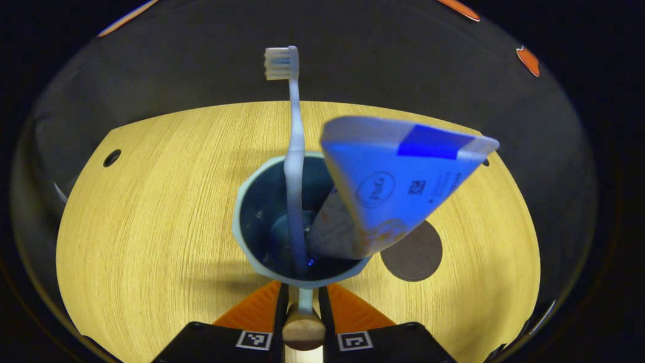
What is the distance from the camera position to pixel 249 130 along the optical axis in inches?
11.51

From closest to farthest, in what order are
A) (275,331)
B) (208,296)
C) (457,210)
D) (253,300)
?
1. (275,331)
2. (253,300)
3. (208,296)
4. (457,210)

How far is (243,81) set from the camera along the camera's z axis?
285mm

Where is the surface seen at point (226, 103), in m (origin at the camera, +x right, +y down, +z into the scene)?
(-0.187, -0.184, 0.328)

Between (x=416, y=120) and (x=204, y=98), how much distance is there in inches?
17.83

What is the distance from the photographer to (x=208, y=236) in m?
0.183

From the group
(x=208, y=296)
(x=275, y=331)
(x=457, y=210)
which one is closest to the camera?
(x=275, y=331)

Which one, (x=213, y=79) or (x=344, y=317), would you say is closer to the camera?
(x=344, y=317)

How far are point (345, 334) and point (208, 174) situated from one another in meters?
0.255

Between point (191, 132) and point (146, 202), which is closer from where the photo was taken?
point (146, 202)

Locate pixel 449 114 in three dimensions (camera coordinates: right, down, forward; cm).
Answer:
(31.2, -19.2, 37.1)

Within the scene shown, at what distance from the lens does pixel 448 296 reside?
0.168m

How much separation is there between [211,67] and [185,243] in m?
0.312

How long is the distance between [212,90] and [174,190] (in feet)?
0.736

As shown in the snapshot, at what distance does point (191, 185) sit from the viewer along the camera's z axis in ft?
0.712

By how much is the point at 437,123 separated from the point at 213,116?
49.9cm

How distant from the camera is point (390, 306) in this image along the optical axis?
0.530 feet

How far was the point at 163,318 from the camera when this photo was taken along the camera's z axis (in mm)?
106

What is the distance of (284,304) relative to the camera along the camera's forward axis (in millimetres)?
92

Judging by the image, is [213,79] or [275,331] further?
[213,79]

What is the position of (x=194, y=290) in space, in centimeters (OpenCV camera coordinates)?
(-13.7, 13.2, 14.3)

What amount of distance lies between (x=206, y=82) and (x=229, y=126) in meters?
0.116

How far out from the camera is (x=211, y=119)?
302mm
